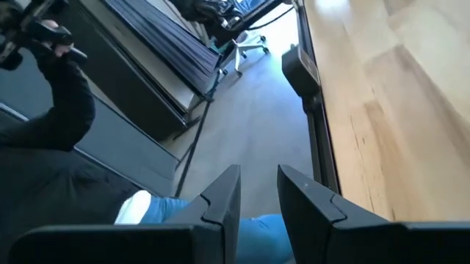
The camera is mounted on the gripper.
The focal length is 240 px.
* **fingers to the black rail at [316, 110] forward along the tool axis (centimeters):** 17.2
